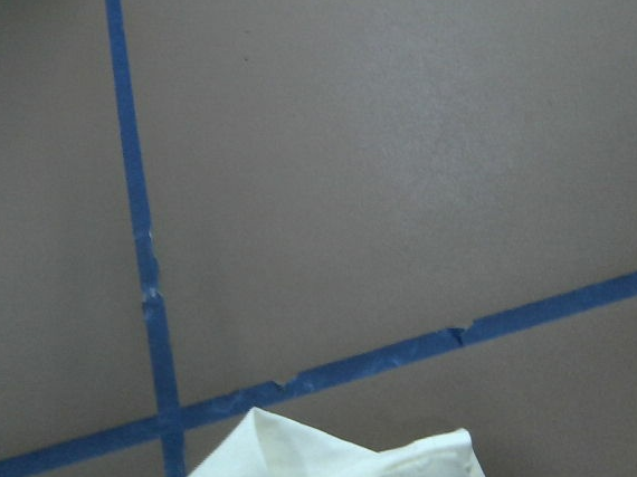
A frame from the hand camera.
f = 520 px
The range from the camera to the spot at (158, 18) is 13 in.
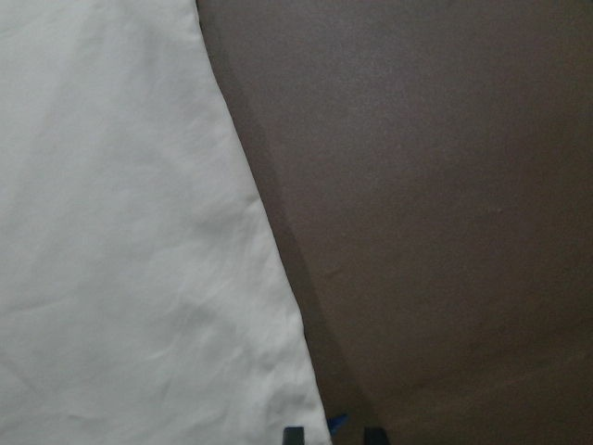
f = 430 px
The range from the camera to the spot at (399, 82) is 8 in.
